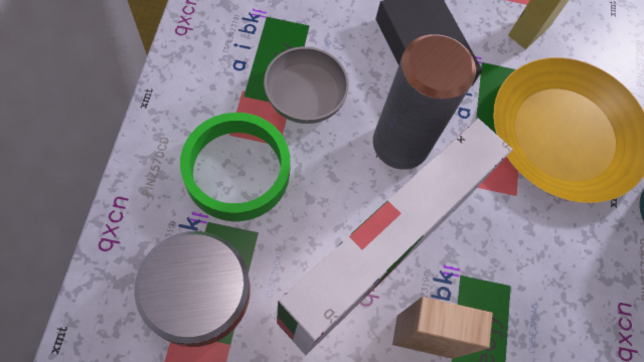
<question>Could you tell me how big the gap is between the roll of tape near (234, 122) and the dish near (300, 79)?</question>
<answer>1.5 cm</answer>
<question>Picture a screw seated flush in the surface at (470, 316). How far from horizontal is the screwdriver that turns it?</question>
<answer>90°</answer>
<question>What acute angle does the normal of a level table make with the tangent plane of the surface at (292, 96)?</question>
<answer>90°</answer>
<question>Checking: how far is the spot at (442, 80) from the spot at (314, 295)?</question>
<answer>16.9 cm</answer>
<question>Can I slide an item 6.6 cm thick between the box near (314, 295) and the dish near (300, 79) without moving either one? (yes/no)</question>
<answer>Yes</answer>
